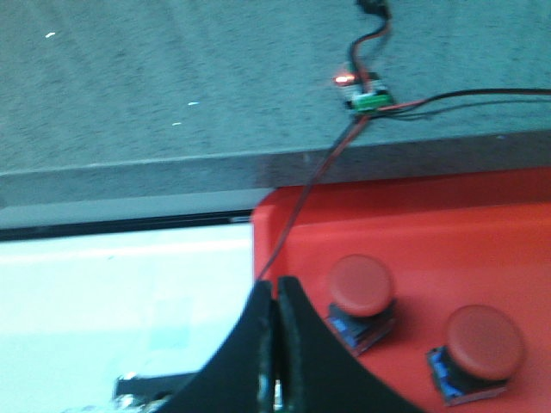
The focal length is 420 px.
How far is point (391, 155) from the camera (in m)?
0.29
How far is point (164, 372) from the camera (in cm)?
30.2
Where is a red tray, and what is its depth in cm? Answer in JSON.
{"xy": [461, 240], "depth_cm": 33.5}
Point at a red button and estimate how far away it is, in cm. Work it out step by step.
Position in the image: (360, 281)
Edges: (329, 285), (393, 285)
Size in the image = 393 - 329 = 64 px
Real size ~ 3.6 cm
Depth = focal length * real size / size in the image = 420 * 3.6 / 64 = 23.6 cm
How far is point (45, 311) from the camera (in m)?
0.35
